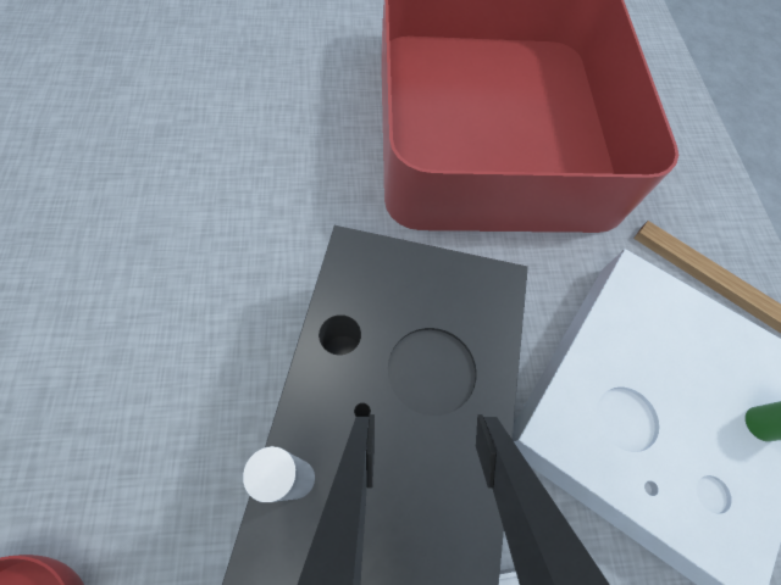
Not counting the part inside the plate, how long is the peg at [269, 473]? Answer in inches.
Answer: 2.5
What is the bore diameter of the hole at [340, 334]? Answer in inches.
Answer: 0.8
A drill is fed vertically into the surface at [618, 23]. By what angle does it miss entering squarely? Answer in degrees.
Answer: 90
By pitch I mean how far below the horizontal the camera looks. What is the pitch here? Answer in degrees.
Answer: 66
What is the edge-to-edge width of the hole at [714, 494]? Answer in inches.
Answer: 0.8
